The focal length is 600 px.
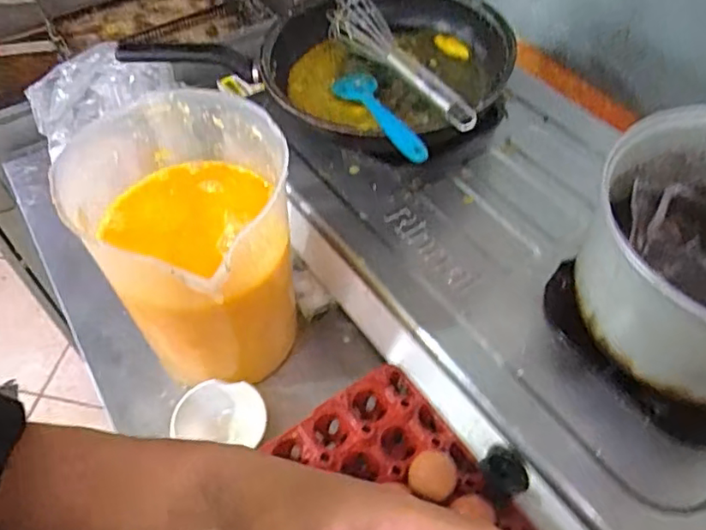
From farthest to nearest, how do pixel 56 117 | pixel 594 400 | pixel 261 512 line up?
pixel 56 117 → pixel 594 400 → pixel 261 512

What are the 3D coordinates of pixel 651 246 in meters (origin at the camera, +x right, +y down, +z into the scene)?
(0.262, -0.016, 0.532)

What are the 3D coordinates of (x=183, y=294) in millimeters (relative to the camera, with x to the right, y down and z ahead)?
(-139, 24, 492)

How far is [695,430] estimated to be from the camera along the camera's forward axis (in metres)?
0.51

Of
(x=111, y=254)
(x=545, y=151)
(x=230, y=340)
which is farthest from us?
(x=545, y=151)

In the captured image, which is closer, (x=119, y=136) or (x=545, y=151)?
(x=119, y=136)

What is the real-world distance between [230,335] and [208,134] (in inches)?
7.93

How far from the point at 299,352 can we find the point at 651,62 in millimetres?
602

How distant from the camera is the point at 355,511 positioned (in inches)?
10.08

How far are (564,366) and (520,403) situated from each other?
0.06 m

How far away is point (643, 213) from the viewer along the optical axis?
0.56 meters

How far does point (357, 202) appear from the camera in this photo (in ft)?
2.24

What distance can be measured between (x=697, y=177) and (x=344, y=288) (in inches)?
14.82

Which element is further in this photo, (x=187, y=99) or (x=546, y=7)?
(x=546, y=7)

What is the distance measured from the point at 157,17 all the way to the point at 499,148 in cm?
81.9

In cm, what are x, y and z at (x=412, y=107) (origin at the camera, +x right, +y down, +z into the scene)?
(7.1, -18.6, 71.6)

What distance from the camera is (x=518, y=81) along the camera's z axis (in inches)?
31.02

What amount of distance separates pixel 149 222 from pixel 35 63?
26.84 inches

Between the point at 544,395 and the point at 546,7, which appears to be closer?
the point at 544,395

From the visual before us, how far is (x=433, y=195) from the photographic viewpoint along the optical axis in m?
0.68

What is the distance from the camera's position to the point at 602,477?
49.6cm

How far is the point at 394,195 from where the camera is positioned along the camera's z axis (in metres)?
0.69

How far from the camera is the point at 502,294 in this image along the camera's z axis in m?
0.60
